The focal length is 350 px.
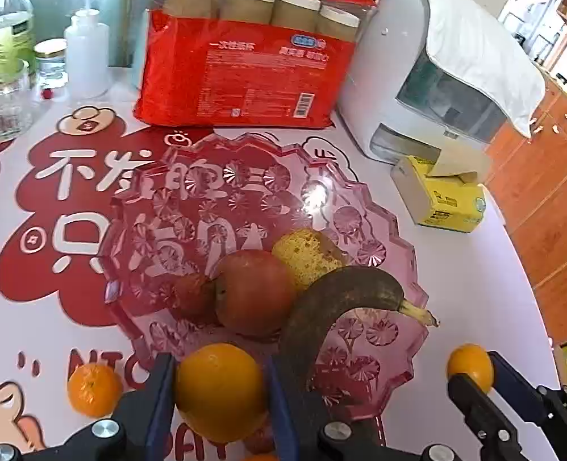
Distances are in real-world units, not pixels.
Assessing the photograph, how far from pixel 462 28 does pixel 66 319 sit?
1.794 feet

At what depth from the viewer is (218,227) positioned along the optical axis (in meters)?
0.336

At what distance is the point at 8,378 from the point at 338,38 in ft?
1.710

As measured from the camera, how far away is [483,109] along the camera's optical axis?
479 millimetres

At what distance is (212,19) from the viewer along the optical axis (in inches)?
12.78

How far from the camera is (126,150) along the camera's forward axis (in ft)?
1.223

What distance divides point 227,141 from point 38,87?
1.086 ft

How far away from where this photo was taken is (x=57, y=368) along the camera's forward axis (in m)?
0.211

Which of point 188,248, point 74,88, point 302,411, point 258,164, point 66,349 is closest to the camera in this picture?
point 302,411

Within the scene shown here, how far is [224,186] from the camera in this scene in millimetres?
338

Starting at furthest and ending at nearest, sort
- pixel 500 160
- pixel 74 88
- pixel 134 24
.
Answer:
pixel 500 160 → pixel 134 24 → pixel 74 88

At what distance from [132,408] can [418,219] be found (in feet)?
1.524

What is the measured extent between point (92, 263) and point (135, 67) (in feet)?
1.044

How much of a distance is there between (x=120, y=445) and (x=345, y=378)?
222 millimetres

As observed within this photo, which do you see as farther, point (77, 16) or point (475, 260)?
point (475, 260)

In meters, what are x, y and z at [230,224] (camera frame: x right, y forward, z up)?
(-0.052, 0.344, 0.006)

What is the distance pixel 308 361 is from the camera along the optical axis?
231 mm

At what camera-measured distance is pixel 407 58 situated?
15.78 inches

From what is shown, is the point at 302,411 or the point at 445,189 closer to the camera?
the point at 302,411

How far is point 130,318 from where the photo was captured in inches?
7.62

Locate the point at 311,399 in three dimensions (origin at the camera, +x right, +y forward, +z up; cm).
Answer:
(0.9, 8.8, -4.6)

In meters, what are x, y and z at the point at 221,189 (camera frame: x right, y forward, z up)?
(-0.060, 0.336, 0.040)

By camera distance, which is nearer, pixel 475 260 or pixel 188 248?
pixel 188 248
